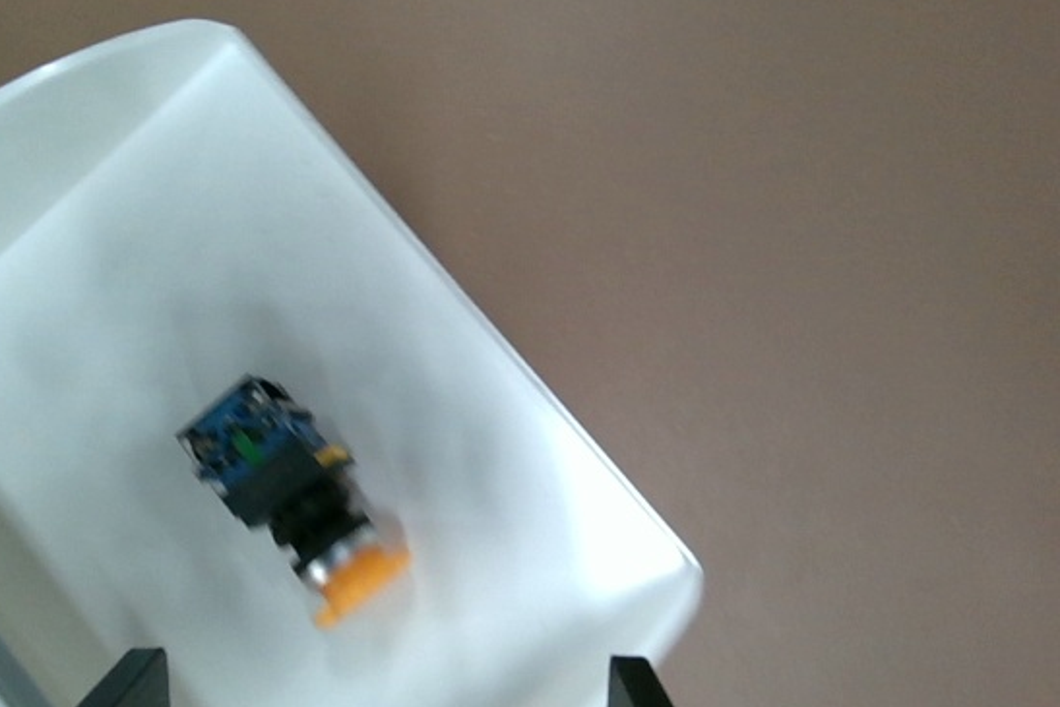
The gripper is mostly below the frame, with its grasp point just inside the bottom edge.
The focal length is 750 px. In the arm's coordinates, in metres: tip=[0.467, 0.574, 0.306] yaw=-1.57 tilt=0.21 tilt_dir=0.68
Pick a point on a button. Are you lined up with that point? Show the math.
Button: pixel (291, 494)
Where the gripper would land: (452, 578)
Offset right in the image ≈ -0.049 m
Offset up in the image ≈ 0.033 m
Image right, in the arm's axes = (cos(yaw), sin(yaw)) = (cos(-1.57), sin(-1.57)) = (0.001, -1.000)
Image up, in the arm's axes = (-sin(yaw), cos(yaw)) = (1.000, 0.001)
Move = offset right × image right + offset up × image up = -0.049 × (0.001, -1.000) + 0.033 × (1.000, 0.001) = (0.033, 0.049) m
Target = tip + move = (0.467, 0.574) + (0.033, 0.049) = (0.500, 0.623) m
Distance to move = √(0.033² + 0.049²) = 0.059 m
Lined up (within 0.02 m)? 0.059 ≥ 0.02, so no
